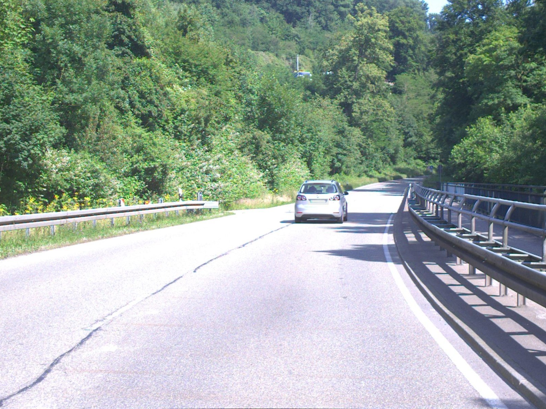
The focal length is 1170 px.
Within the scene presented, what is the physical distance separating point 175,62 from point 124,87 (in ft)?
27.1

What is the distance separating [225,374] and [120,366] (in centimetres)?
90

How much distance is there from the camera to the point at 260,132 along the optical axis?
7859cm

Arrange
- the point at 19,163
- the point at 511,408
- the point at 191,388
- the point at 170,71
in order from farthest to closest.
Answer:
the point at 170,71
the point at 19,163
the point at 191,388
the point at 511,408

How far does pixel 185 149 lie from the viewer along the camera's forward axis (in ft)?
211

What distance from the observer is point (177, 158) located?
56157mm

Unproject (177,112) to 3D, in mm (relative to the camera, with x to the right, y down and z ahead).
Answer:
(-5397, -5184, 65934)

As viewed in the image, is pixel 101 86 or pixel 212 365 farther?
pixel 101 86

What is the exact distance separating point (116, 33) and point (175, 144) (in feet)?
19.7

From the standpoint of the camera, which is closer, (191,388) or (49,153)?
(191,388)

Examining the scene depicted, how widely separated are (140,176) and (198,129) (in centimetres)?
1303

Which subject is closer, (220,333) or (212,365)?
(212,365)

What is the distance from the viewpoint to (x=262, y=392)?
8.51 metres

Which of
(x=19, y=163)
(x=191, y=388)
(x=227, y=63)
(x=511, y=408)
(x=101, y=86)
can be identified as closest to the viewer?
(x=511, y=408)

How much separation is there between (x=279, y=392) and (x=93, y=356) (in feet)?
6.87

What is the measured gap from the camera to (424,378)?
925 centimetres

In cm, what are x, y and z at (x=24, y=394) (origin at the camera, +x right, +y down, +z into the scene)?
(-177, 134, 829)

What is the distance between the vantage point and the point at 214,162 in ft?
210

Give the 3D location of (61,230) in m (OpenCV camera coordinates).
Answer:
(-5.16, 0.64, 28.44)

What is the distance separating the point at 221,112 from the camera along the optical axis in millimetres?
66550

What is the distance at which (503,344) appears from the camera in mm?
10534

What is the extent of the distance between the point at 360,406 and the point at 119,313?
18.1 feet

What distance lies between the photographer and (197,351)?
10.4m
